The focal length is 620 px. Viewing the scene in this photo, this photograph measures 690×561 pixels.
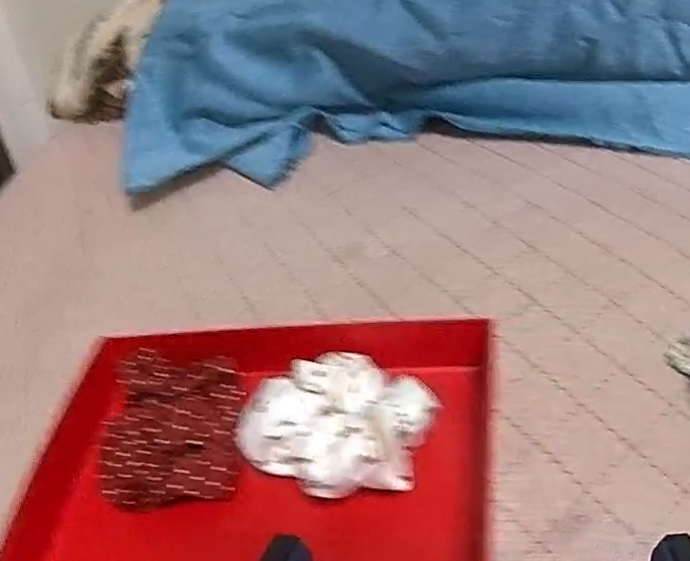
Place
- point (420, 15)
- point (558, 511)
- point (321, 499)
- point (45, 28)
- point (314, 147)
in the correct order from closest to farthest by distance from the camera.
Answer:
1. point (558, 511)
2. point (321, 499)
3. point (420, 15)
4. point (314, 147)
5. point (45, 28)

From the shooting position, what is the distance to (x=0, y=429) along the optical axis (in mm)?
375

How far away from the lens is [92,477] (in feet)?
1.025

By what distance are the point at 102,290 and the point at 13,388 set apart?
10.6 centimetres

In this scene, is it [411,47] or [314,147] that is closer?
[411,47]

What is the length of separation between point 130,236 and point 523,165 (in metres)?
0.335

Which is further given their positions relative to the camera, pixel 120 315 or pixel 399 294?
pixel 120 315

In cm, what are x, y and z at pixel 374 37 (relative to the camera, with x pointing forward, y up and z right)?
(51.9, 21.6, 1.7)

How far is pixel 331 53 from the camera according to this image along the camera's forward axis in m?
0.545

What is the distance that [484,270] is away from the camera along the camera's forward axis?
377mm

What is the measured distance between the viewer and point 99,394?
0.345 m

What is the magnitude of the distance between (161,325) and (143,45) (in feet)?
1.271

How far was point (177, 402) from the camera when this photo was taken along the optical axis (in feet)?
0.984

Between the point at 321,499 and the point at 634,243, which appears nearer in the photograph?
the point at 321,499

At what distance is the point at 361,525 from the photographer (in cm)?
25.3

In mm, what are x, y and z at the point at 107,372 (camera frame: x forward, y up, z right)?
(356, -50, -147)

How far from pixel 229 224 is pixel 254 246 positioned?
0.156 feet

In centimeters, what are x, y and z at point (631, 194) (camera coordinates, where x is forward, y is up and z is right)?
(40.8, 6.8, 20.1)

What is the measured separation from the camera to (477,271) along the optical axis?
0.377 meters

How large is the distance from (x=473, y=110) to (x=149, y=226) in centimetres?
30.2

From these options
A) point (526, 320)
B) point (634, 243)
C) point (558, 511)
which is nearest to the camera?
point (558, 511)

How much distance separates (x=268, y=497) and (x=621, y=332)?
0.205 m

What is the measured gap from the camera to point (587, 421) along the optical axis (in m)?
0.273
